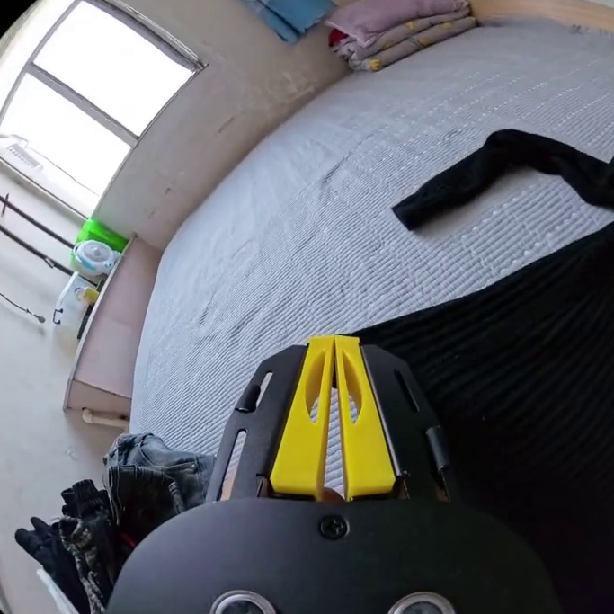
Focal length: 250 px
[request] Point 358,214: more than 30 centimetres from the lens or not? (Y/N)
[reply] Y
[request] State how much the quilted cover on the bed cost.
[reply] Can't tell from the photo.
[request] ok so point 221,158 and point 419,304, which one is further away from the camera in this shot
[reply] point 221,158
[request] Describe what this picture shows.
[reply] A black gripper with yellow fingertips is held over a bed with a grey quilted cover, where a black ribbed garment is spread out, with folded bedding at the far end, a pile of clothes at lower left and a bright window at upper left.
